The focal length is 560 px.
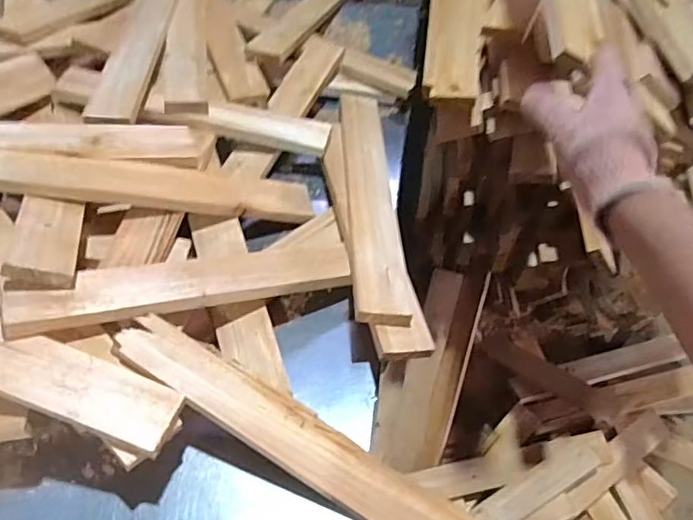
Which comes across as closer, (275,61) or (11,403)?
(11,403)

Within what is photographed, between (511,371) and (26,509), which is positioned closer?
(26,509)

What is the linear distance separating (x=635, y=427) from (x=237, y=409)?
1.178m

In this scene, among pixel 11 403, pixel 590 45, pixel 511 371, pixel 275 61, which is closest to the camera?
pixel 11 403

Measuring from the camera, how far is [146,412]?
22.66 inches

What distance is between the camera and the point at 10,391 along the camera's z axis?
1.824 ft

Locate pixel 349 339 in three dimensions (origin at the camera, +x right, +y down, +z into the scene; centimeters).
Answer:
(0.4, 10.7, 75.2)

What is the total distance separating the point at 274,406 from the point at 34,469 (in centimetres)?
28.7

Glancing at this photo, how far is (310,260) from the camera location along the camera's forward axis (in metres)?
0.790

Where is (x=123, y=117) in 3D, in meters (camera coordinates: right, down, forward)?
(-0.326, -0.207, 0.831)

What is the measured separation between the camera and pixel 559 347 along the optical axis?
1.565m

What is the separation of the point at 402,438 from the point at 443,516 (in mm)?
734

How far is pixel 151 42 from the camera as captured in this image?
99.3 centimetres

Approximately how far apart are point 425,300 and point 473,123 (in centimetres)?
51.0

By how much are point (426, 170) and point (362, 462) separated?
0.643 meters

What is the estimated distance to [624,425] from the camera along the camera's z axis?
4.621 ft

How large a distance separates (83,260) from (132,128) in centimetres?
21.9

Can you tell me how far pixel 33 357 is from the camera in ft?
1.909

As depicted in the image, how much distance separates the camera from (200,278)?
2.325 ft

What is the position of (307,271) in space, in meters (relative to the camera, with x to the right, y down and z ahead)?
(-0.053, 0.016, 0.765)

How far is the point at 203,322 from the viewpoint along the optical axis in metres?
0.721

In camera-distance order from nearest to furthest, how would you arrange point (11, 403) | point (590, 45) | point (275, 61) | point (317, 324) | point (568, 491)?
point (11, 403), point (590, 45), point (317, 324), point (275, 61), point (568, 491)

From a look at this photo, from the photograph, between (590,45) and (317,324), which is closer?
(590,45)
